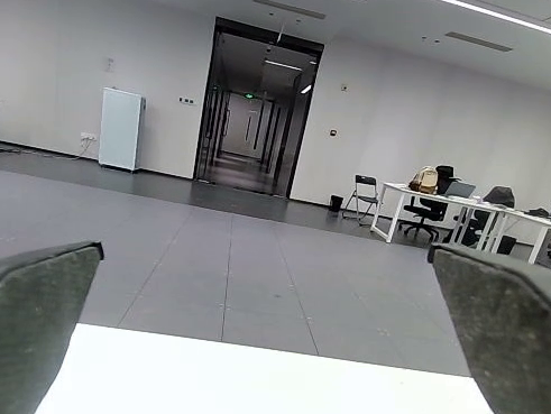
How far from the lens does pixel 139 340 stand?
0.392m

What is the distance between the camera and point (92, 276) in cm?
10.0

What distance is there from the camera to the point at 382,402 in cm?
38.3

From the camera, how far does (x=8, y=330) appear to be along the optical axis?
0.227ft

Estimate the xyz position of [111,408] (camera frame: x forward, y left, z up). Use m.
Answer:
(0.300, 0.152, -0.187)

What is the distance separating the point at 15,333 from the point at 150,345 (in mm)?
358

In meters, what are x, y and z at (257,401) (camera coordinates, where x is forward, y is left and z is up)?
(0.342, 0.019, -0.203)

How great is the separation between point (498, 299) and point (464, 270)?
0.013 meters

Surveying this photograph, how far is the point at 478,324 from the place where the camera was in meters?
0.083

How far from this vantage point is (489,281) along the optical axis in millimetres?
79

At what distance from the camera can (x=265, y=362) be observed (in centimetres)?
40.3

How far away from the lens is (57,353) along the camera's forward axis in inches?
3.31

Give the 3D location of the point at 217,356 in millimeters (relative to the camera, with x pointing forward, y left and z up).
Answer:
(396, 70, -179)

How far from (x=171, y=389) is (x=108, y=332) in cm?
12.0

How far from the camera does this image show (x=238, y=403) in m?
0.334
